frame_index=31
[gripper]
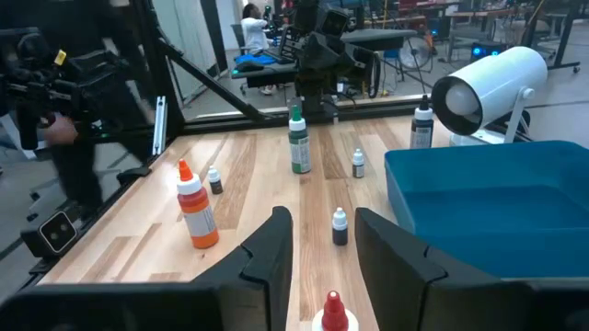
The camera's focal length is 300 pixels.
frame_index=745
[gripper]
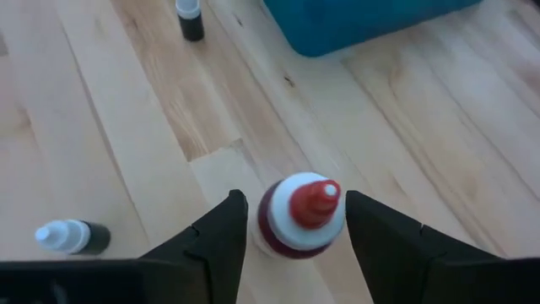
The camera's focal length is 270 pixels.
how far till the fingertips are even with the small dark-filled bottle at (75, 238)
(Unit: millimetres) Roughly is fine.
Approximately 21mm
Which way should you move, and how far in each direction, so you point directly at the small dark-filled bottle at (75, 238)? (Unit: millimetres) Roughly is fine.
Left 113mm, then down 36mm
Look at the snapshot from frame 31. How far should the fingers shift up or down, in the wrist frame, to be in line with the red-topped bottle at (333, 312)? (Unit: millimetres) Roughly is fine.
Down 74mm
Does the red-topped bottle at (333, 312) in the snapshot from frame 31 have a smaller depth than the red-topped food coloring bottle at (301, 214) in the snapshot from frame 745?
No
